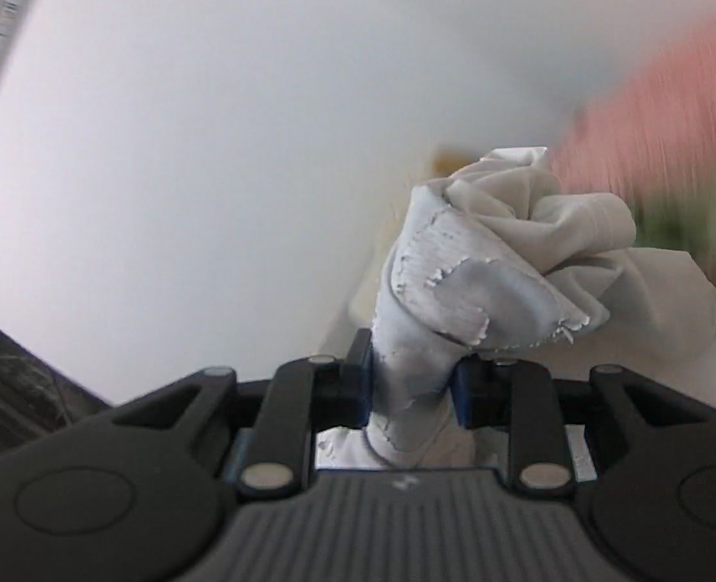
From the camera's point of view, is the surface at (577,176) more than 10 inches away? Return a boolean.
True
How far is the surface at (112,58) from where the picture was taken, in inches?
Approx. 44.7 inches.
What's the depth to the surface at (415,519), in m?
Approx. 0.052 meters.
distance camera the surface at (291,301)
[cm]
Approx. 140.1 centimeters.
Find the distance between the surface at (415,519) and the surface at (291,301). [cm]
Approx. 136.4 centimeters.
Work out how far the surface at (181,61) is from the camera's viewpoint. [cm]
Approx. 115.1 centimeters.
